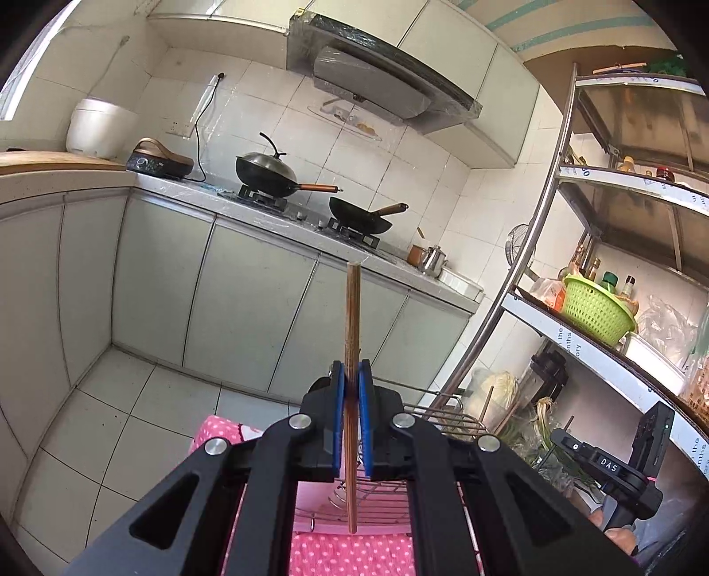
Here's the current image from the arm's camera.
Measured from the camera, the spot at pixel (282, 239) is 90.6 cm away.
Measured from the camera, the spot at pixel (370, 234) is 124.8 cm away.
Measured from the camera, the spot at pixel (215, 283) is 90.2 cm away.
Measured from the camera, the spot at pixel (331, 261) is 97.9 cm away.
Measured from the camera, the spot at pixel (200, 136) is 111.0 cm away.
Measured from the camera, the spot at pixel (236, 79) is 102.9 cm away.
